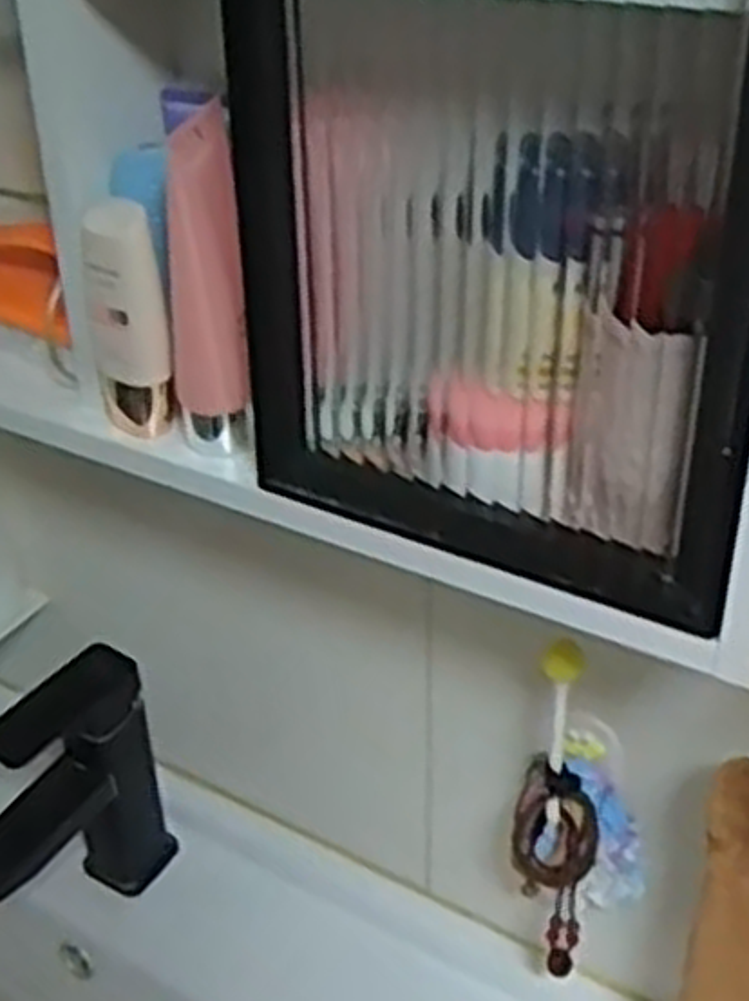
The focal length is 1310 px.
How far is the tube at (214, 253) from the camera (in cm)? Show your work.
Endpoints: (197, 107), (216, 456)
True size: about 15.1 cm
Apparent size = sqrt((216 - 197)^2 + (456 - 107)^2) = 350 px
Distance from the camera = focal length * true size / apparent size = 1310 * 15.1 / 350 = 56.5 cm
